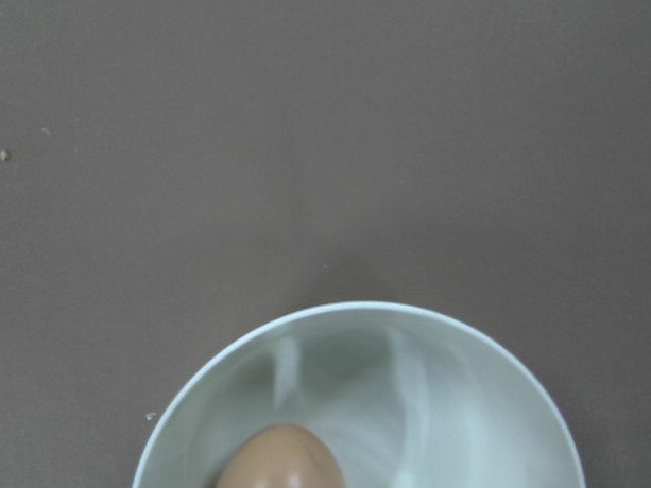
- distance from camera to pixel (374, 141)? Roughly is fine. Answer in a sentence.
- Pixel (374, 141) sits about 18 cm away.
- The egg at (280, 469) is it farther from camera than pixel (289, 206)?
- No
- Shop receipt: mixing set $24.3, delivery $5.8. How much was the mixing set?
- The mixing set cost $24.3.
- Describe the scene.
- A pale, glossy bowl holding a brown egg sits on a plain grey-brown surface. Both the bowl and the egg are cut off by the bottom edge of the photo. The rest of the surface is mostly empty, with a few tiny specks on it.
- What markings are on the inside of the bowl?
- The inside of the bowl has no printed pattern, only pale streaks of reflected light.
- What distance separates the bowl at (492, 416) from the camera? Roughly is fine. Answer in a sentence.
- The depth is 16 cm.
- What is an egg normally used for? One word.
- Eating
